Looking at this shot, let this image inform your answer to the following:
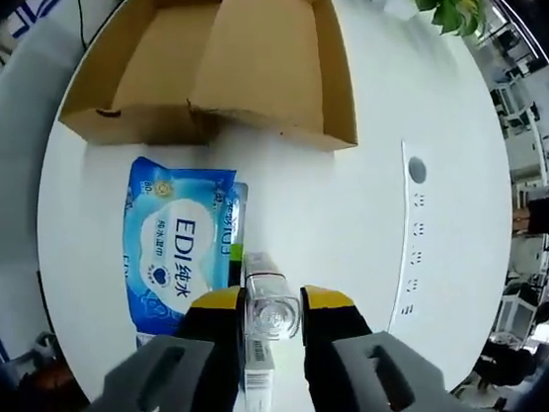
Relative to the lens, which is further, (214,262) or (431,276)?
(431,276)

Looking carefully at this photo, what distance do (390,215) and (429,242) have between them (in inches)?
3.81

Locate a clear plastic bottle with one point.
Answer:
(270,304)

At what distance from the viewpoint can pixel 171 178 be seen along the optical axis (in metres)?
0.17

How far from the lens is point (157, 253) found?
0.17 m

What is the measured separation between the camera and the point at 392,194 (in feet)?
0.80

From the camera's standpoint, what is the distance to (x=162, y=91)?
8.09 inches

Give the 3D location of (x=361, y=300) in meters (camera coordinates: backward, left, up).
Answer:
(-0.230, -0.111, -0.122)

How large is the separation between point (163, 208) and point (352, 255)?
8.22 inches

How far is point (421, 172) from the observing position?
0.26 meters

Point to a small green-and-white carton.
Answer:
(237, 235)

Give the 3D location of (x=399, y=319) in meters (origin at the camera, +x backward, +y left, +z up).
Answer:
(-0.238, -0.188, -0.174)

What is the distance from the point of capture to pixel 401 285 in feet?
0.79

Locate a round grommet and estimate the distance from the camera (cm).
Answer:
(416, 171), 25.3 cm

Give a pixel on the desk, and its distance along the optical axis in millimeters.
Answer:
(370, 191), 238 millimeters

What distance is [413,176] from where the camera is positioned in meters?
0.25

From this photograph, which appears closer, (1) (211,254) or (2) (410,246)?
(1) (211,254)

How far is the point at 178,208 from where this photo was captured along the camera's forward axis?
16.9cm

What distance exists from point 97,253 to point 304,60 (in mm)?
357

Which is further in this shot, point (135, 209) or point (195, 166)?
point (195, 166)

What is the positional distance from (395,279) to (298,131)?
23.1 cm
